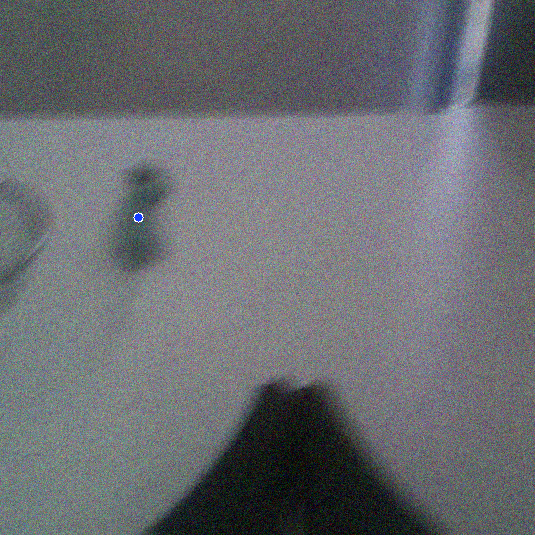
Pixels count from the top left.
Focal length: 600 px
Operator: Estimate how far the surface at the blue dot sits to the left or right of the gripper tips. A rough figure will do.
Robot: Relative to the jaws, the side-to-side position of the surface at the blue dot is 12 centimetres to the left.
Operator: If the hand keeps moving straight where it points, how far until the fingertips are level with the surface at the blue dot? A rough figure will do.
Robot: Ignoring sideways offset, the surface at the blue dot is ahead of the fingertips along the gripper's pointing direction by 37 centimetres.
